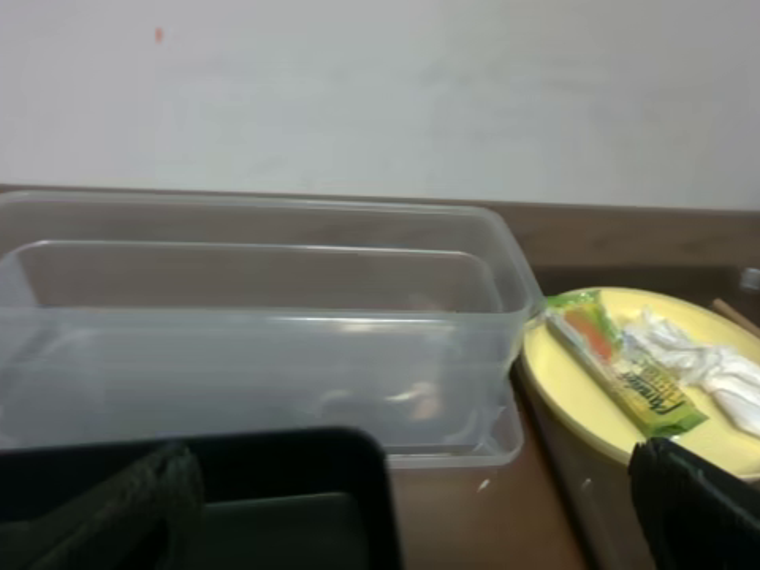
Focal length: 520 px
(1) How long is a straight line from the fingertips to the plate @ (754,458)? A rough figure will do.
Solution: 30 cm
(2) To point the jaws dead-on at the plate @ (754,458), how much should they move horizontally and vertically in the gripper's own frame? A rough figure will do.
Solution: right by 20 cm; down by 15 cm
